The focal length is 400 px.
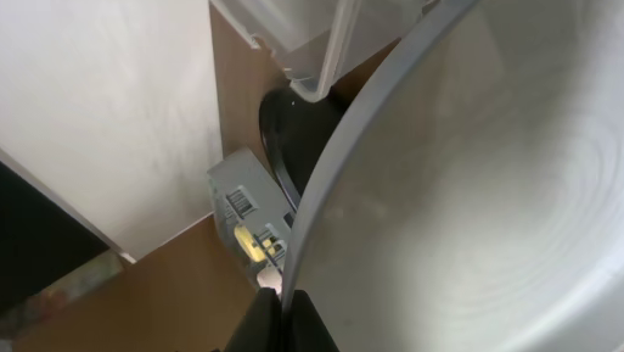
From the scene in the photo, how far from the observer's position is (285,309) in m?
0.09

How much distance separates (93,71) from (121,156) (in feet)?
0.81

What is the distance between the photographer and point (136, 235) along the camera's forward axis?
3.586ft

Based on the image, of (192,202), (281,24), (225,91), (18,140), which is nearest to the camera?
(281,24)

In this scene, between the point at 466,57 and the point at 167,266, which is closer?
the point at 466,57

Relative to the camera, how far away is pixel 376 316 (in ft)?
0.41

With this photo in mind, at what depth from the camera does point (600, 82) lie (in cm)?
12.1

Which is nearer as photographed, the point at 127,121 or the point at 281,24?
the point at 281,24

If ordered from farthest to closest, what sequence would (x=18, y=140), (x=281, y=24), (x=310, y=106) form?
(x=18, y=140), (x=310, y=106), (x=281, y=24)

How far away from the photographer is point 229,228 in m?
0.99

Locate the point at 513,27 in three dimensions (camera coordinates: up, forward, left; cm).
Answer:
(3.5, 9.6, -4.8)

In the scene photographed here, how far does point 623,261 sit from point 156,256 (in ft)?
4.18

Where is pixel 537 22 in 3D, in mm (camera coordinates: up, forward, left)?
(37, 98, -54)

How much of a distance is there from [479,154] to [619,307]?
0.12 meters

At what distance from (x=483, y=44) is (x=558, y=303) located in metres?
0.14

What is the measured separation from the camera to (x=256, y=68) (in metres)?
0.57

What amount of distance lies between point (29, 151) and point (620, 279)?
2.278 feet

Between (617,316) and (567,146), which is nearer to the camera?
(567,146)

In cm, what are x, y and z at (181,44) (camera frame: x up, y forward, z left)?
(21.2, 61.6, 21.1)

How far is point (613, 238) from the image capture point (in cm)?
16.9

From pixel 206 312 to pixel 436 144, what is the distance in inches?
48.68

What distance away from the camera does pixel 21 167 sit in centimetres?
58.8

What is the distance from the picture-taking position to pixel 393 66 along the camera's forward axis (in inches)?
3.48
